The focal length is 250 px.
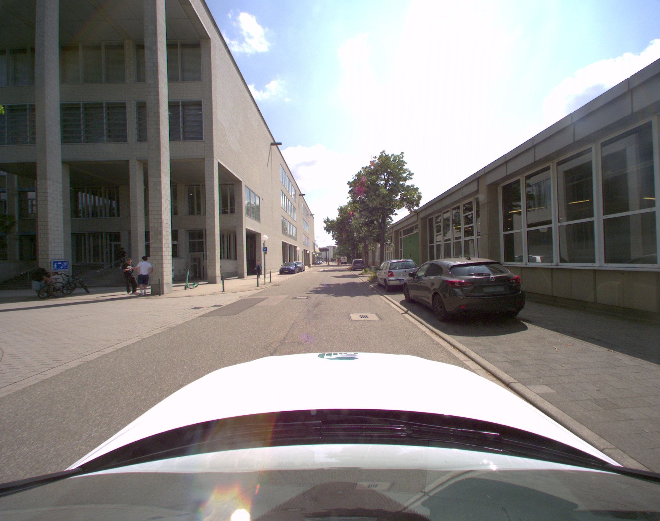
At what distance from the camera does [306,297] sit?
10.4m

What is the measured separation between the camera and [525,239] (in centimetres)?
850

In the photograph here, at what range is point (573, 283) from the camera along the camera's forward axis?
21.9 feet

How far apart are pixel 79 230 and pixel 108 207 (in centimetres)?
320

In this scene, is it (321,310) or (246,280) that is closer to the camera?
(321,310)

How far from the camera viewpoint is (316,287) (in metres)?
14.2

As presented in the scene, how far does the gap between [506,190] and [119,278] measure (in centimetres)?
2486

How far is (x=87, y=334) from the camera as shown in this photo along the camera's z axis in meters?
5.64

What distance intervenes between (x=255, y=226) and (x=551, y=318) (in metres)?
25.3

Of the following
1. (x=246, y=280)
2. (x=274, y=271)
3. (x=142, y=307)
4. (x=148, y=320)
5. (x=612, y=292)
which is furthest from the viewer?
(x=274, y=271)

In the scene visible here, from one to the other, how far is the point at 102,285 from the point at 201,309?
49.9ft

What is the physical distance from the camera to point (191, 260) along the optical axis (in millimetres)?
23520

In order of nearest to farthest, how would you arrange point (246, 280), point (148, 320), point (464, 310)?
1. point (464, 310)
2. point (148, 320)
3. point (246, 280)

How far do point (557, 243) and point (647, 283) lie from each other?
3.67 m

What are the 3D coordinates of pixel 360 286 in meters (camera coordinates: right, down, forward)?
(1.54, 1.60, 14.44)

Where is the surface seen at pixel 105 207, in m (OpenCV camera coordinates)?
(-21.74, -4.78, 23.40)

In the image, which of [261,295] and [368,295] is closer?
[368,295]

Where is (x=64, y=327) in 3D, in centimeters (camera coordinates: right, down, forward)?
(-699, 174, 639)

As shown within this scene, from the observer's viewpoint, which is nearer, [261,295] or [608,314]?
[608,314]

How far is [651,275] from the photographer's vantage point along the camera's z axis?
502 cm

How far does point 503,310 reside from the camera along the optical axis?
17.8ft

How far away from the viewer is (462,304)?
17.3 ft

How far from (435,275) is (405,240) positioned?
56.9ft
